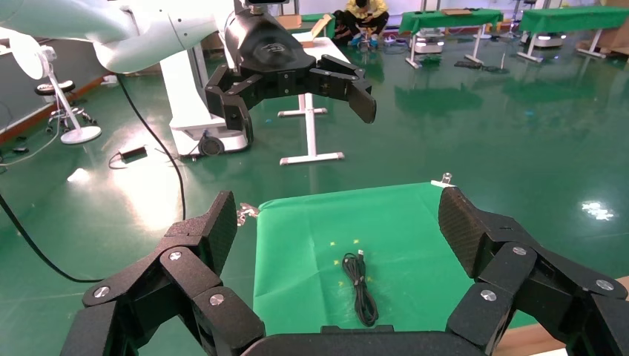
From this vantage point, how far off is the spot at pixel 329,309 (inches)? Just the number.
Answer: 27.7
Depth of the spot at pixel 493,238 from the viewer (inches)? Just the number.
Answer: 4.2
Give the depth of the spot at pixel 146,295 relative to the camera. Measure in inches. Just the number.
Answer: 3.6
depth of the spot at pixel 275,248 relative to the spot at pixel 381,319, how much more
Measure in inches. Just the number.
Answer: 7.5
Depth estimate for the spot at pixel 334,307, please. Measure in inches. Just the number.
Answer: 27.8
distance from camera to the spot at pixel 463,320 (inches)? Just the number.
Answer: 2.9
